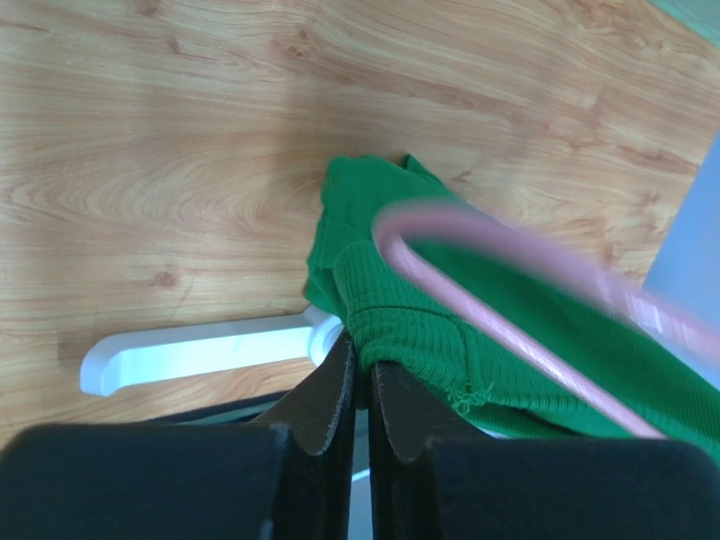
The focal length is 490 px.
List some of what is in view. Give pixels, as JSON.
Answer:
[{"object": "pink hanger wire", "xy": [509, 337]}]

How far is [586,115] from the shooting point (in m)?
0.498

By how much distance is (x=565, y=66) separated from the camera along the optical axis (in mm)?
446

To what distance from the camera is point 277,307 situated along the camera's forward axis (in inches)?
15.01

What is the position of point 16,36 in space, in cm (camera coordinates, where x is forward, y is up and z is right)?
(22.4, 10.8, -15.8)

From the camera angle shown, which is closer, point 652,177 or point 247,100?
point 247,100

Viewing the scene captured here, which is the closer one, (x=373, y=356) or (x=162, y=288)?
(x=373, y=356)

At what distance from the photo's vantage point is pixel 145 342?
315mm

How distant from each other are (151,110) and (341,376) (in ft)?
0.753

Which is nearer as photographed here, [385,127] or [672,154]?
[385,127]

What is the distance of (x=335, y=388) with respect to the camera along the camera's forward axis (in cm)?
9.6

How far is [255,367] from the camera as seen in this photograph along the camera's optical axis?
0.397m

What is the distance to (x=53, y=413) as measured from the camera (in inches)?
12.45

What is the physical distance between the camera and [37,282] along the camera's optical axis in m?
0.276

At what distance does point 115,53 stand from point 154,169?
0.063 meters

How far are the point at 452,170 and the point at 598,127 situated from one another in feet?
0.694

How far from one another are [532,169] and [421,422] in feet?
1.503

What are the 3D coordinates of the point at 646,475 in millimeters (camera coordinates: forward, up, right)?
(32, -14, 19)
